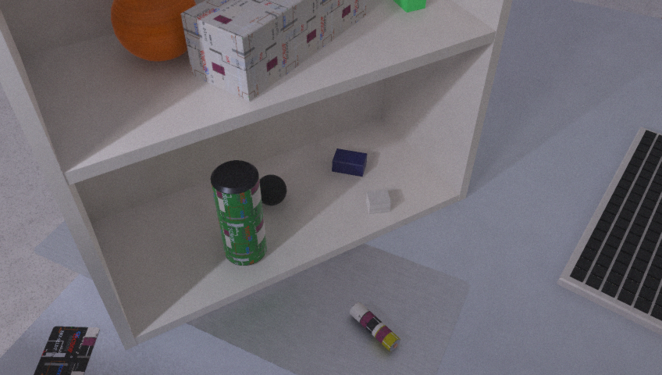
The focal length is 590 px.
Order the block located at (378, 201) and the can located at (240, 212) by distance to the camera: which is closest?
Options: the can | the block
Answer: the can
Which one is more distant from the lens: the battery located at (375, 326) or pixel (165, 154)?
Options: pixel (165, 154) | the battery located at (375, 326)
Answer: pixel (165, 154)
distance from camera to pixel (108, 254)?
Options: 0.361 meters | 0.745 meters
Answer: 0.745 meters
quick q: pixel (443, 61) farther from cam than pixel (567, 104)?
Options: Yes | No
Answer: No
How far away from the viewer does pixel (268, 32) sit?
Options: 0.242 meters | 0.529 meters | 1.158 meters | 0.111 meters
Answer: 0.529 meters
